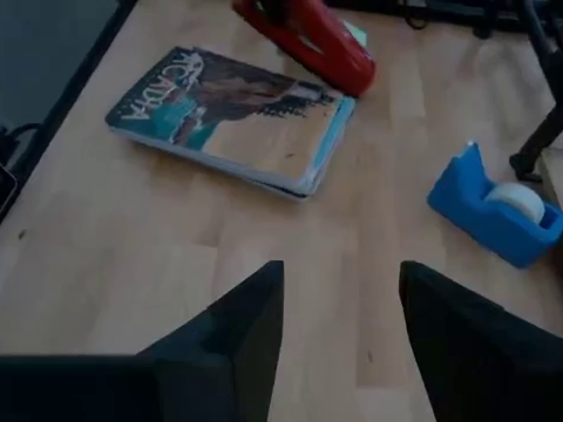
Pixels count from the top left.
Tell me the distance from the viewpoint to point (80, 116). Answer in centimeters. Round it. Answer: 45 centimeters
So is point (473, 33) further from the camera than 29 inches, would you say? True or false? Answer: false
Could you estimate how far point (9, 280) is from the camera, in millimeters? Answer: 338 millimeters
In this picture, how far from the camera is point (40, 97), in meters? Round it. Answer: 0.46 meters
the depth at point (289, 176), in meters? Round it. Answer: 0.37 meters
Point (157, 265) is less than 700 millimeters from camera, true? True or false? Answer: true
